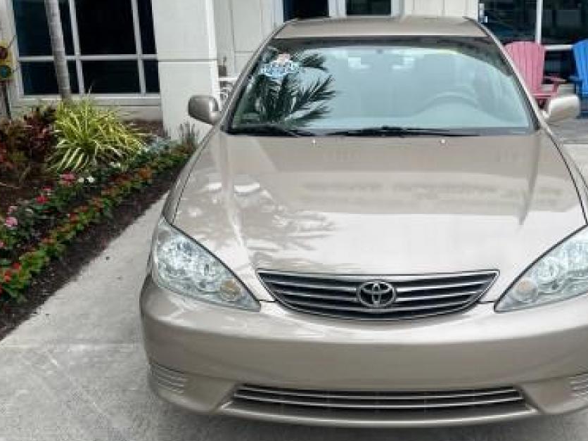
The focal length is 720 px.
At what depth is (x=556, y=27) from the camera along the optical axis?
36.1 feet

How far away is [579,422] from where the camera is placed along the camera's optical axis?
305 cm

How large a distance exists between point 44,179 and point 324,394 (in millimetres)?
4697

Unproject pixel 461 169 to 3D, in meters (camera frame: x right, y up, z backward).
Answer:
(0.73, 0.22, -3.07)

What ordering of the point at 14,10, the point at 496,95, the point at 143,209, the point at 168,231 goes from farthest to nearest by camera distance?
the point at 14,10
the point at 143,209
the point at 496,95
the point at 168,231

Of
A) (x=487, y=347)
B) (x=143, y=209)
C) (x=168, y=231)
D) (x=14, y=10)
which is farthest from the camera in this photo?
(x=14, y=10)

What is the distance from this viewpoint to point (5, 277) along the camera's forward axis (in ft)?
14.7

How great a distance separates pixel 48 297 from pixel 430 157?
2.73 m

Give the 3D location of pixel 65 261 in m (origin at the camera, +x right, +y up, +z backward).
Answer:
(-1.59, -0.28, -5.21)

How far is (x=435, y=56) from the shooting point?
13.4ft

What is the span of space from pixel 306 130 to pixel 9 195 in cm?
339

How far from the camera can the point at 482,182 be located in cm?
294

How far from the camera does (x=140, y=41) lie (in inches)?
449

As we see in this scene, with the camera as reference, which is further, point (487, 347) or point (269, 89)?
point (269, 89)

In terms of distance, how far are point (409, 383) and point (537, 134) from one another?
1.68 metres

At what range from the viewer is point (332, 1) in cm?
1112

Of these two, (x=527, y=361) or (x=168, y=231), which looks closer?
(x=527, y=361)

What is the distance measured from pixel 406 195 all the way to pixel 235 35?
28.6 ft

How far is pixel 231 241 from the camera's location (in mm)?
2722

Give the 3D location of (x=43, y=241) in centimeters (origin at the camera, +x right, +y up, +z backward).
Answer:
(-170, -14, -511)

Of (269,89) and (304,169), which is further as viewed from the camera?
(269,89)

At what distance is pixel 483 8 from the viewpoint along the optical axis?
10.9 meters

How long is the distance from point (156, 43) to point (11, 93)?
395 cm
